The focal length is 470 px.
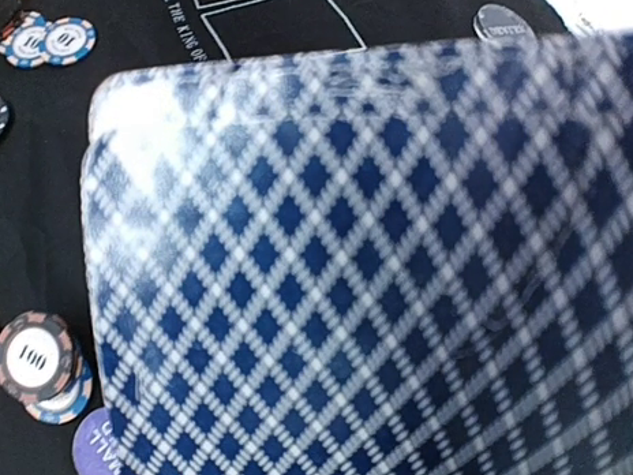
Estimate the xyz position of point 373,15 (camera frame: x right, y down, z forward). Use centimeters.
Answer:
(4.2, -16.8, 32.3)

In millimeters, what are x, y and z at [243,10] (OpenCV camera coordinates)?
(-51, -160, 300)

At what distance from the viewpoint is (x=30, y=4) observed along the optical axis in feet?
0.879

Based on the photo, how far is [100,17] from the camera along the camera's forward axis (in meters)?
0.275

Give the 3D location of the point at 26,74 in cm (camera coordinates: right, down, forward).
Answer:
(-18.7, -10.9, 25.0)

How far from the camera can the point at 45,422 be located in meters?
0.190

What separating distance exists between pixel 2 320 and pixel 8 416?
0.050 m

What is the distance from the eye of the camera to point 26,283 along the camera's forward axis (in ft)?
0.692

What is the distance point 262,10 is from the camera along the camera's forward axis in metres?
0.303

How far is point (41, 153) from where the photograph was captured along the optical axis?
0.236m

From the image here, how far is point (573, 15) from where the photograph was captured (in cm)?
40.9

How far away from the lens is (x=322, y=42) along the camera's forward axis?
0.302m

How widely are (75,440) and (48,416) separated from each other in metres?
0.018

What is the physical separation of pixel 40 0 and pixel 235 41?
0.156 metres

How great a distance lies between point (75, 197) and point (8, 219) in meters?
0.042

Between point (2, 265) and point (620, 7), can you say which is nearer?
point (2, 265)

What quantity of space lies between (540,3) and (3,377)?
20.51 inches

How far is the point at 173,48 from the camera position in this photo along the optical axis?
0.277 meters

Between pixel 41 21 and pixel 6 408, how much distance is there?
0.822 feet
